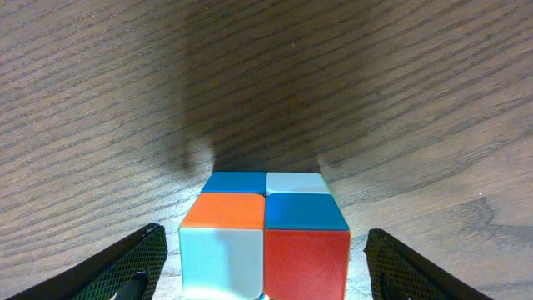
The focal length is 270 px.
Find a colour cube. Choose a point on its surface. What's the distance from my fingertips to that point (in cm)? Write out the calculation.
Where the fingertips would meet: at (263, 248), depth ~ 9.5 cm
Colour cube: at (265, 246), depth ~ 7.5 cm
Ahead = object depth - fingertip depth = 7.5 - 9.5 = -2.0 cm
Right of the fingertips ~ 0.1 cm
Down from the fingertips ~ -0.8 cm
Distance = sqrt(ahead**2 + right**2 + down**2) = sqrt((-2.0)**2 + 0.1**2 + (-0.8)**2) = 2.2 cm
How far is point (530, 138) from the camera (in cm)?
11.7
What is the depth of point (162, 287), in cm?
14.0
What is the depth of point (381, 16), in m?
0.108
